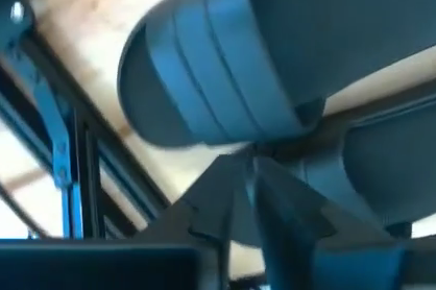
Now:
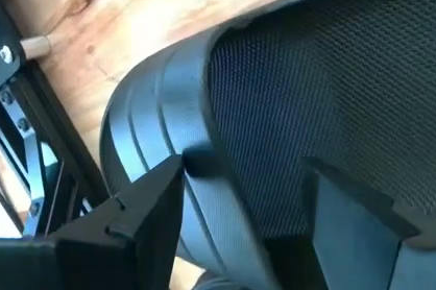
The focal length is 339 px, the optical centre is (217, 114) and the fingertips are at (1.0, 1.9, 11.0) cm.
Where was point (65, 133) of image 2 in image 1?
[70, 84]
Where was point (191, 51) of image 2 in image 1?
out of view
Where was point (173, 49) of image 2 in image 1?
out of view
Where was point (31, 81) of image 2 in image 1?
[34, 40]
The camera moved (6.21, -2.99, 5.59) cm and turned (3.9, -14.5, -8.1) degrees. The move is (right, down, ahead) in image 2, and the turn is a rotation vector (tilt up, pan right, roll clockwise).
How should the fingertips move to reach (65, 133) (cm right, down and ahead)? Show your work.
In image 1: (70, 84)
Lens distortion: small
Corrected for the turn = (70, 84) rotated by (-3.9, 14.5, 8.1) degrees = (167, 95)
Disparity in x = 167 − 65 = 102 px
Pixels from centre = 167 − 217 = -50 px
Depth = (focal length × move right − pixels from centre × move ahead) ÷ disparity = (339 × 6.21 − (-50) × 5.59) ÷ 102 = (2105.19 − (-279.5)) ÷ 102 = 2384.69 ÷ 102 = 23.4 cm
Right of the camera = (x − centre x) × depth ÷ focal length = (65 − 217) × 23.4 ÷ 339 = -10.5 cm
Down from the camera = (y − centre y) × depth ÷ focal length = (133 − 114) × 23.4 ÷ 339 = 1.3 cm
From the fingertips = (right, down, depth) − fingertips = (-10.5, 1.3, 23.4) − (1.0, 1.9, 11.0) = (-11.5, -0.6, 12.4) cm
Is that point where the fingertips would close? no
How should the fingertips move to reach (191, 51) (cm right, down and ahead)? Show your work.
In image 1: out of view, so can't triangulate
Depth ≈ 10.8 cm
Right of the camera = (x − centre x) × depth ÷ focal length = (191 − 217) × 10.8 ÷ 339 = -0.8 cm
Down from the camera = (y − centre y) × depth ÷ focal length = (51 − 114) × 10.8 ÷ 339 = -2.0 cm
From the fingertips = (right, down, depth) − fingertips = (-0.8, -2.0, 10.8) − (1.0, 1.9, 11.0) = (-1.8, -3.9, -0.2) cm
Is that point where the fingertips would close? no
